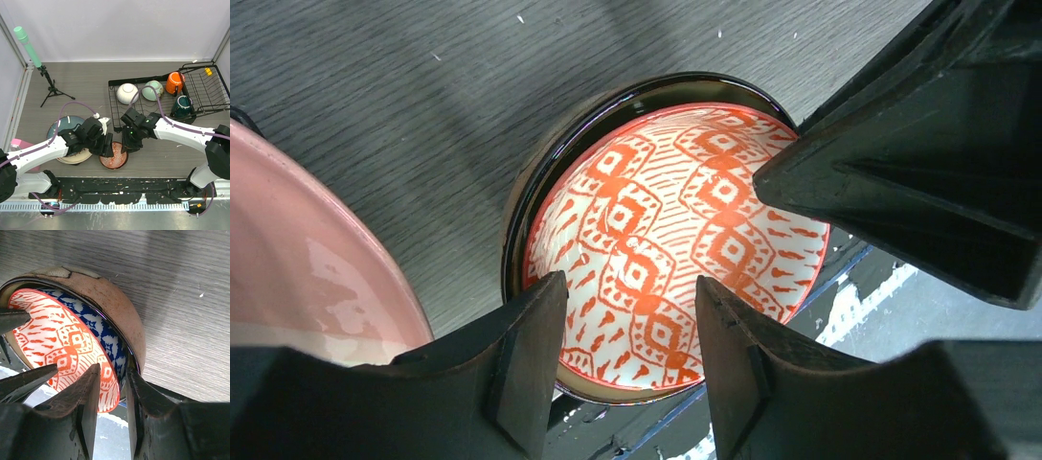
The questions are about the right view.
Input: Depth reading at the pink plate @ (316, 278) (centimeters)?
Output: The camera is 11.2 cm from the pink plate @ (316, 278).
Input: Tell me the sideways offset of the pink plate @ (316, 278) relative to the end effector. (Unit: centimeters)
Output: Looks like 8.4 cm left.
